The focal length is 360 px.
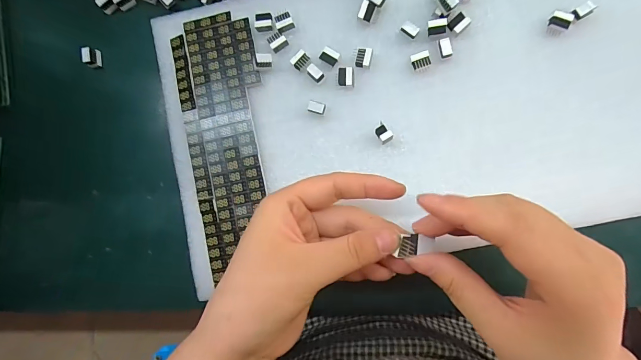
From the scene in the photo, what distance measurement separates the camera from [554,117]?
0.770ft

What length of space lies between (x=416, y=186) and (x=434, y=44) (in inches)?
3.85

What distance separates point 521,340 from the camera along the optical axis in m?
0.160

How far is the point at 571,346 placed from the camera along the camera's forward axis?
14.8 cm

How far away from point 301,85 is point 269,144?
0.159 feet

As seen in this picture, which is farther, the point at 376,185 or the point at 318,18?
the point at 318,18

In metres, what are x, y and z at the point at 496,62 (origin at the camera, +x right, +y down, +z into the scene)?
(0.119, -0.079, 0.235)

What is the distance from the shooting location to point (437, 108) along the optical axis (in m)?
0.243

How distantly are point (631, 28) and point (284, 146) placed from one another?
9.58 inches

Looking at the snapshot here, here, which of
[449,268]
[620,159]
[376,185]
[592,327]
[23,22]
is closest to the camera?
[592,327]

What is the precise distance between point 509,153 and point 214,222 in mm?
209

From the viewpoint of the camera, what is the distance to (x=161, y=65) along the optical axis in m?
0.268

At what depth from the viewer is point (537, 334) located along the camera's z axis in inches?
6.01

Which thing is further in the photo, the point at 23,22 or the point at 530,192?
the point at 23,22

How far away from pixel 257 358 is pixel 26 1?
0.346 m

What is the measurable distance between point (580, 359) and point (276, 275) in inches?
5.47

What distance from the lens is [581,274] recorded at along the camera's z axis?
0.456 feet

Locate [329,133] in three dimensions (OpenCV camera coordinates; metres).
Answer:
(0.007, -0.033, 0.252)

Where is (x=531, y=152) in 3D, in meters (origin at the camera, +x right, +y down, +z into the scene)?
(0.143, -0.018, 0.235)

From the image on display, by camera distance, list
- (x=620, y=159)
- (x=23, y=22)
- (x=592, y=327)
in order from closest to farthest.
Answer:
(x=592, y=327)
(x=620, y=159)
(x=23, y=22)

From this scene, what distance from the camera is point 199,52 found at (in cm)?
26.1

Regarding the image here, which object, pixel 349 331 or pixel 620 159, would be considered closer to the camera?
pixel 620 159

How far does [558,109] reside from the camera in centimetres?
23.5
